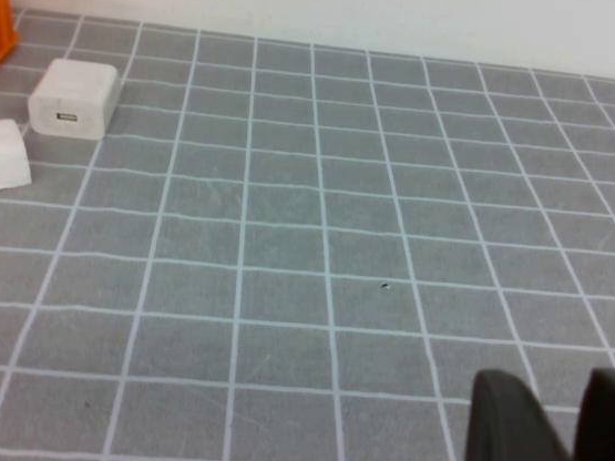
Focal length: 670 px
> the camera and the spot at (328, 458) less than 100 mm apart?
no
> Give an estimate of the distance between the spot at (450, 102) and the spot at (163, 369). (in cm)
35.4 cm
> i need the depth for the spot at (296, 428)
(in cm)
31.2 cm
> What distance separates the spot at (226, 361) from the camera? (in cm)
33.3 cm
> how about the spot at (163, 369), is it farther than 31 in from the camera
no
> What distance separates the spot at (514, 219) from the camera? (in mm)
458 mm
